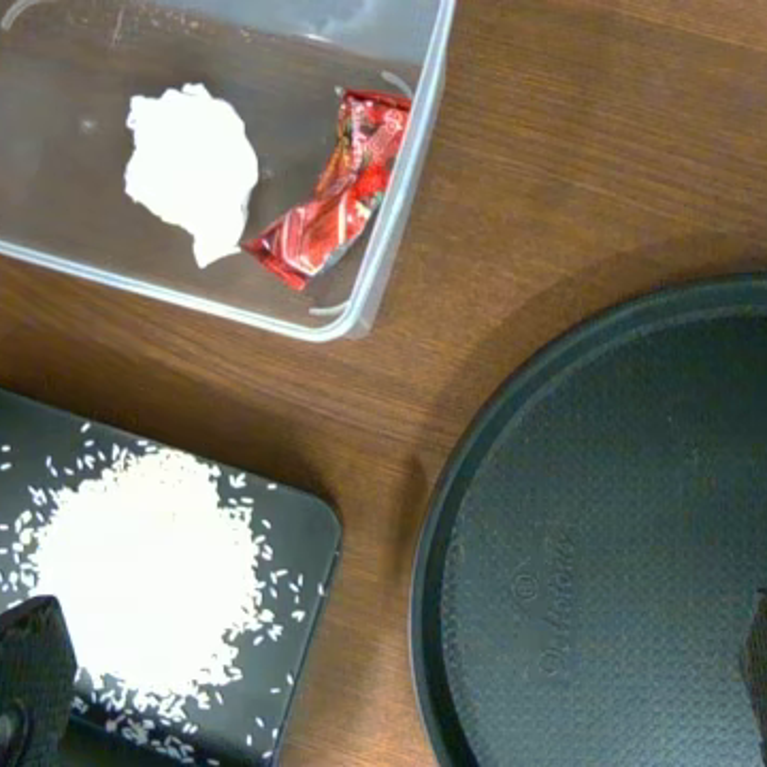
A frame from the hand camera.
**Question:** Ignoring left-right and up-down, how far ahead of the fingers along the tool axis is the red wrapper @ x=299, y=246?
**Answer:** 30.0 centimeters.

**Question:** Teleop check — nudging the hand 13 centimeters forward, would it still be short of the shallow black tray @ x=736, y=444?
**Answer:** Yes

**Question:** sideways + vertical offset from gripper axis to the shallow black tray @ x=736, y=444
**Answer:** Move the gripper 17.2 centimeters right and 11.8 centimeters down.

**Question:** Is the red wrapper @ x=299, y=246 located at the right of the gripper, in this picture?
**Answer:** No

